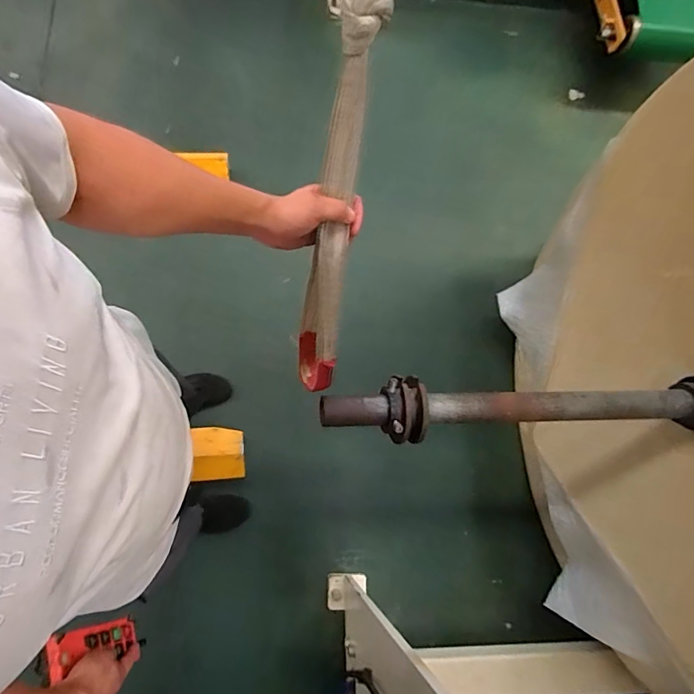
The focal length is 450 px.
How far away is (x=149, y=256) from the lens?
5.201 feet

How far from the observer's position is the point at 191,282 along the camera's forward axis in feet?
5.302

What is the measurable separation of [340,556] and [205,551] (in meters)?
0.458

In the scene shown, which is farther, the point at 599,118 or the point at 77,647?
the point at 599,118

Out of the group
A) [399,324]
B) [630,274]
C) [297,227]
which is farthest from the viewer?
[399,324]

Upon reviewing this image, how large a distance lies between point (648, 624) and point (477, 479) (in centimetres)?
57.5

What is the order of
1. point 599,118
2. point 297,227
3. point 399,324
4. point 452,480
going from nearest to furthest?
point 297,227
point 452,480
point 399,324
point 599,118

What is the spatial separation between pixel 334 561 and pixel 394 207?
1.344 metres

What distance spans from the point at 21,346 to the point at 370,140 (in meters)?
1.836

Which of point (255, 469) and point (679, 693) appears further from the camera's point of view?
point (255, 469)

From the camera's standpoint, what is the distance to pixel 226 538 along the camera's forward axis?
143.6 cm

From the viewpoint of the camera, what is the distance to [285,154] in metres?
2.092

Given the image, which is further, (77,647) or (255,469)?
(255,469)

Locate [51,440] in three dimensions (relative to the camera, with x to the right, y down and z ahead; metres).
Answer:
(-0.174, 0.055, 0.246)

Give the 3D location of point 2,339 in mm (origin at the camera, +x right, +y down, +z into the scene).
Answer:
(-179, -4, 216)

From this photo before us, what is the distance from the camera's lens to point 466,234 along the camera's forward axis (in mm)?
1828

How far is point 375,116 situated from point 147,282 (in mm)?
1105

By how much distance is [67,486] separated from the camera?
259 mm

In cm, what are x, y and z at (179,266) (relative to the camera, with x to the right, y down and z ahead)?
(-62.2, -29.5, 161.3)

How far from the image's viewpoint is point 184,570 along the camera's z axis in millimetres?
1434

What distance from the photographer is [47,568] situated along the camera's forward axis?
24.0cm

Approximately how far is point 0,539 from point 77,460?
0.221 ft

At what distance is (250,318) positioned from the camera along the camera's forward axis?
1624 mm
